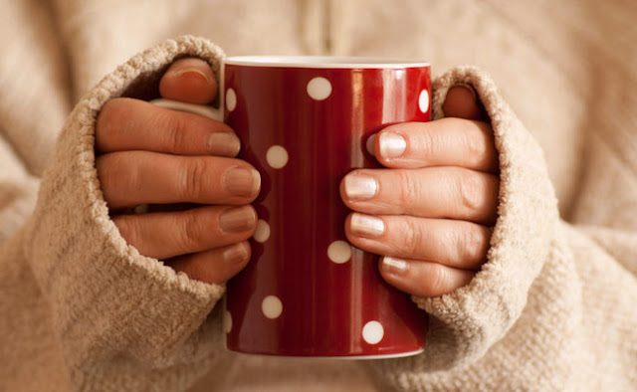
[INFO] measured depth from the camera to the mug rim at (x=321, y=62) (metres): 0.461
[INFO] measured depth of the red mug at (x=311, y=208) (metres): 0.412
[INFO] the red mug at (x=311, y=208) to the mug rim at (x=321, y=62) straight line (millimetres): 78
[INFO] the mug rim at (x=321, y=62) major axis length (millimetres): 86
